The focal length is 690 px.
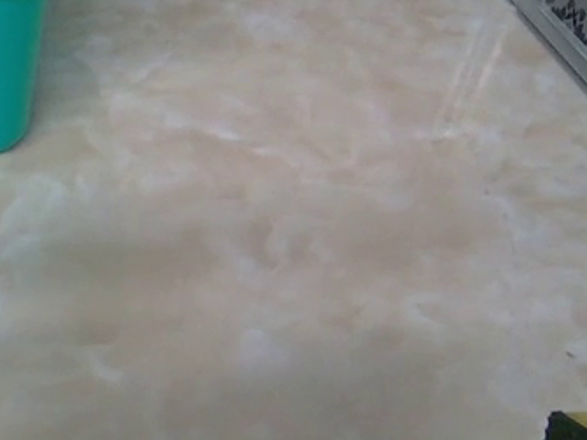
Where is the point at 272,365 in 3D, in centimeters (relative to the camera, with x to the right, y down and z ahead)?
(-0.7, 4.6, 22.0)

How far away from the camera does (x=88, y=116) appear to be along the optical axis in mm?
290

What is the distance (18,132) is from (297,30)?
0.526 feet

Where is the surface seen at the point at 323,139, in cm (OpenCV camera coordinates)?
(1.2, -3.5, 29.9)

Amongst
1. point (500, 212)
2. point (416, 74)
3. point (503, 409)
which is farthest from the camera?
point (416, 74)

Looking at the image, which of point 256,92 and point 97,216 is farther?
point 256,92

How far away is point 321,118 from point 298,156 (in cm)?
2.9

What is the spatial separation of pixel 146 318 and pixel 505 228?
5.60 inches

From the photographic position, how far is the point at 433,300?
0.813 ft

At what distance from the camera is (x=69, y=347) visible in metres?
0.213

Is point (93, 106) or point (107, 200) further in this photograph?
point (93, 106)

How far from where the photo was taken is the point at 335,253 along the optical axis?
0.840 feet

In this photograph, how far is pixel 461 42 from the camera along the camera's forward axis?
0.367 meters

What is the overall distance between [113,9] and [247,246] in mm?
174

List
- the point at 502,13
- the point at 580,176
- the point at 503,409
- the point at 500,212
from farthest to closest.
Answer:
1. the point at 502,13
2. the point at 580,176
3. the point at 500,212
4. the point at 503,409

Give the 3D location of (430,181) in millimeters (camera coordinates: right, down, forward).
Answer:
(55, -16, 290)

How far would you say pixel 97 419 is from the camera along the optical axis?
199mm

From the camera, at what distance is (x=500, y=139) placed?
31.6cm

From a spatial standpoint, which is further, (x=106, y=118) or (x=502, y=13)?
(x=502, y=13)

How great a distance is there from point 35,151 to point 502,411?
194 mm

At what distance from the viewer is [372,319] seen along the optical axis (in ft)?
0.781

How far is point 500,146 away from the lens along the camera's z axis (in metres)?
0.312

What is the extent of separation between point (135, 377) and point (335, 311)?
71 millimetres
